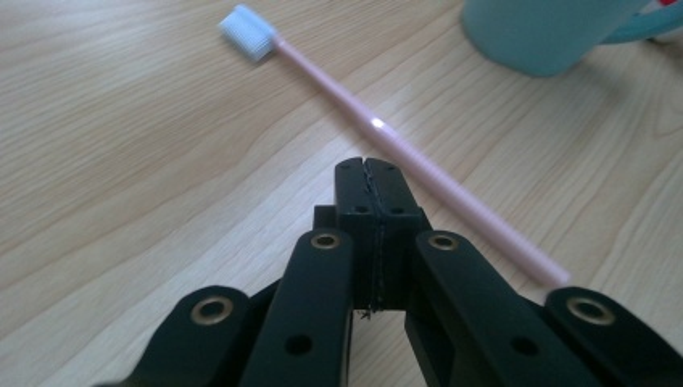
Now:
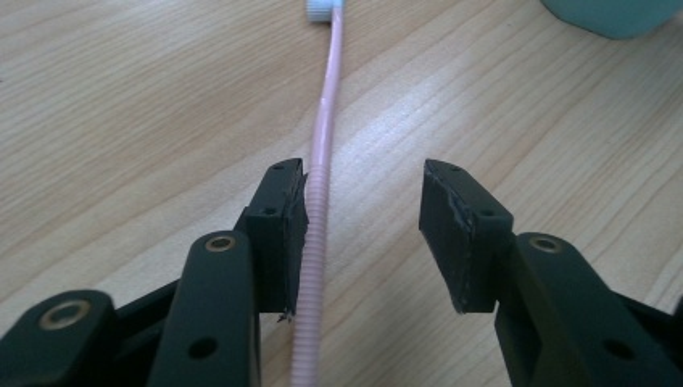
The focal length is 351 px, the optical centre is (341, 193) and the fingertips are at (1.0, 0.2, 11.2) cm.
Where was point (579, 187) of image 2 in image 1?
[514, 209]
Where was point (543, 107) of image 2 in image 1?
[477, 137]
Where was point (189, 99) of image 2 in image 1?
[134, 132]
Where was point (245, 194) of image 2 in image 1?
[188, 226]
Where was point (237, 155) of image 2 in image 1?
[181, 188]
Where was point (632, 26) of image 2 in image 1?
[550, 65]
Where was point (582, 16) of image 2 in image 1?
[507, 57]
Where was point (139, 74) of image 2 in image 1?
[82, 109]
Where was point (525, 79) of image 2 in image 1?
[461, 112]
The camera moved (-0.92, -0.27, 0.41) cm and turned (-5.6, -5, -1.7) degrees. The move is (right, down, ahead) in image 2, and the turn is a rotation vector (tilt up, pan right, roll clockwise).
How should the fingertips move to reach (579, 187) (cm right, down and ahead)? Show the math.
In image 1: (514, 209)
Lens distortion: small, but the parallax is too slight for a reliable depth
Depth by eye ≈ 14.6 cm
Right of the camera = (x − centre x) × depth / focal length = (579 − 341) × 14.6 / 351 = 9.9 cm
Down from the camera = (y − centre y) × depth / focal length = (187 − 193) × 14.6 / 351 = -0.2 cm
From the fingertips = (right, down, depth) − fingertips = (9.9, -0.2, 14.6) − (1.0, 0.2, 11.2) = (8.9, -0.4, 3.4) cm
If I closed now, would that point be between the fingertips? no
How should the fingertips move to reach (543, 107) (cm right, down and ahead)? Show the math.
In image 1: (477, 137)
Lens distortion: small
Corrected for the turn = (477, 137) rotated by (5.6, 5, 1.7) degrees = (519, 103)
Shift in x = 519 − 543 = -24 px
Pixels from centre = 519 − 341 = 178 px
Depth = (focal length × move right − pixels from centre × move ahead) / shift = (351 × (-0.92) − 178 × 0.41) / (-24) = (-322.92 − 72.98) / (-24) = -395.9 / (-24) = 16.5 cm
Right of the camera = (x − centre x) × depth / focal length = (543 − 341) × 16.5 / 351 = 9.5 cm
Down from the camera = (y − centre y) × depth / focal length = (107 − 193) × 16.5 / 351 = -4.0 cm
From the fingertips = (right, down, depth) − fingertips = (9.5, -4.0, 16.5) − (1.0, 0.2, 11.2) = (8.5, -4.2, 5.3) cm
If I closed now, would that point be between the fingertips? no
